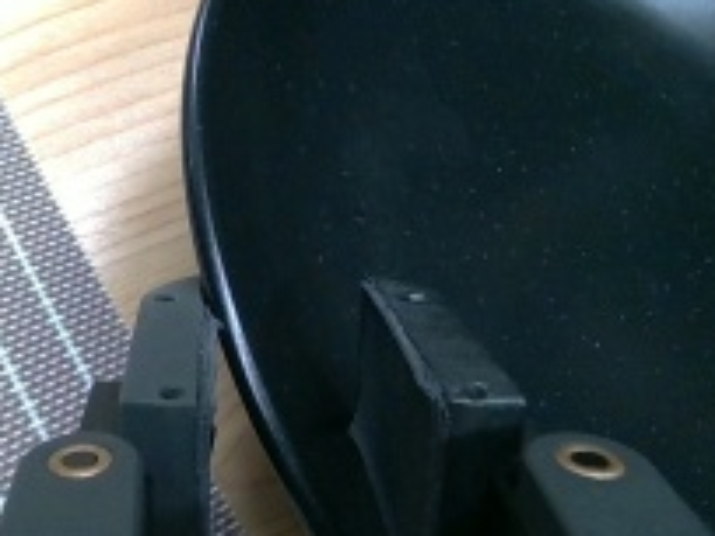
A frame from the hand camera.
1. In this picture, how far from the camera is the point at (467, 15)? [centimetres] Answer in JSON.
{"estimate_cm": 20.3}
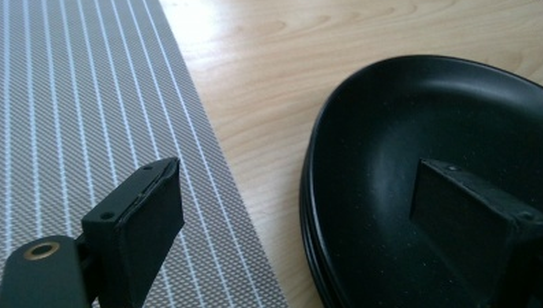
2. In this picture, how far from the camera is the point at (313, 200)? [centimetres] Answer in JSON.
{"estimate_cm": 12.9}
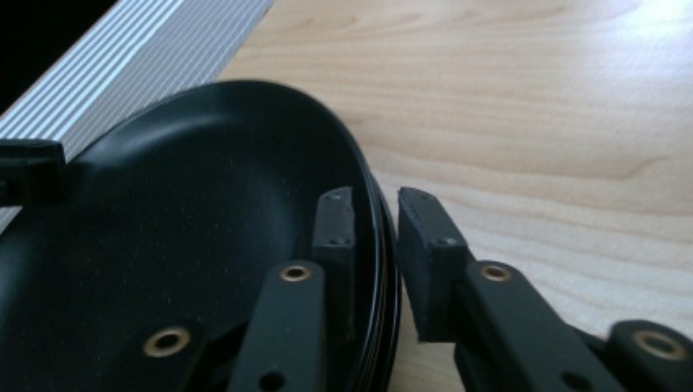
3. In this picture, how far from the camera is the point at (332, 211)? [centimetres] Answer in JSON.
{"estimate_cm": 9.0}
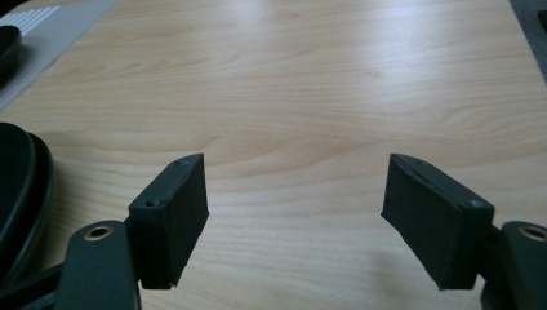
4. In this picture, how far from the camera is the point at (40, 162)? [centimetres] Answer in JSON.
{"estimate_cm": 18.4}
